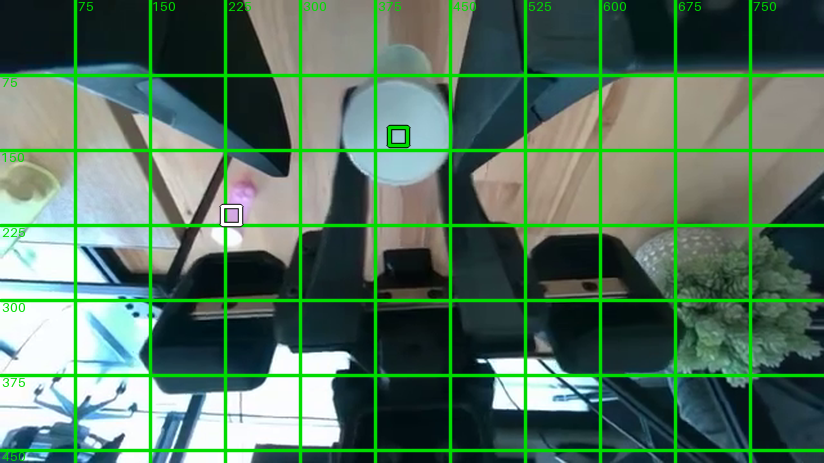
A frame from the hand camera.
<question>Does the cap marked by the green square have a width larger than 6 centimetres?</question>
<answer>no</answer>
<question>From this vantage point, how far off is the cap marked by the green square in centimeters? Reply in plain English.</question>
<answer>Roughly 9.8 centimetres from the viewpoint.</answer>
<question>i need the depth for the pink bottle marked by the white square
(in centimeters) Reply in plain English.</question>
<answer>It's roughly 37.7 centimetres from the lens.</answer>
